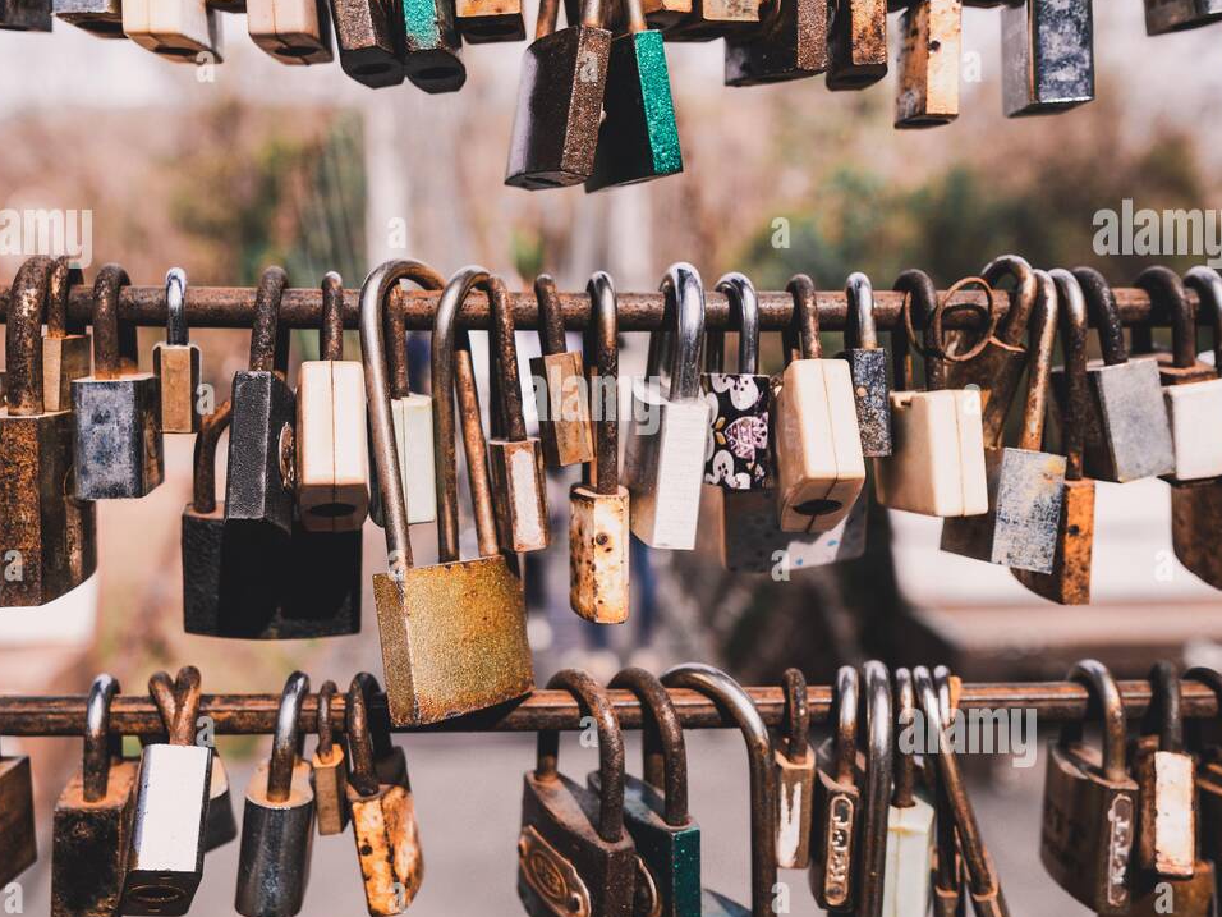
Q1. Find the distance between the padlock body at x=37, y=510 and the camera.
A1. 308 millimeters

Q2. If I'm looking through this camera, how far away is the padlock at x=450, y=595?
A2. 307 millimeters

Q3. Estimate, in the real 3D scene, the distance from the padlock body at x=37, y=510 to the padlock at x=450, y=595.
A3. 110 millimeters

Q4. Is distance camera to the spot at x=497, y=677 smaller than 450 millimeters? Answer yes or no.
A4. Yes

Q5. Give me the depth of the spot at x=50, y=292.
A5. 328 millimeters

